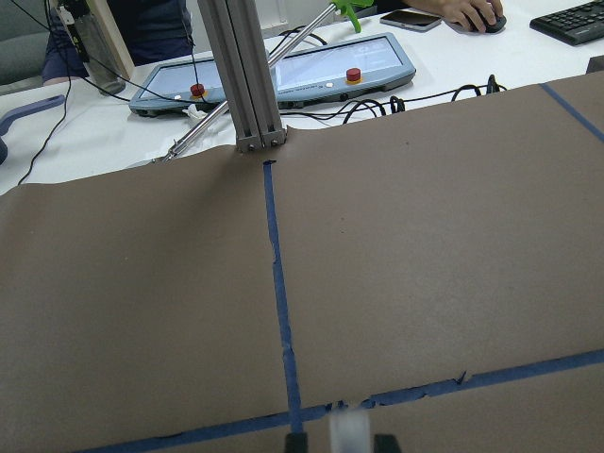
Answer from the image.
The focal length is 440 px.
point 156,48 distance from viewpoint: 51.2 inches
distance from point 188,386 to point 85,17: 37.0 inches
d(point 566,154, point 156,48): 46.3 inches
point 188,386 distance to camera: 14.5 inches
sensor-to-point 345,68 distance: 35.9 inches
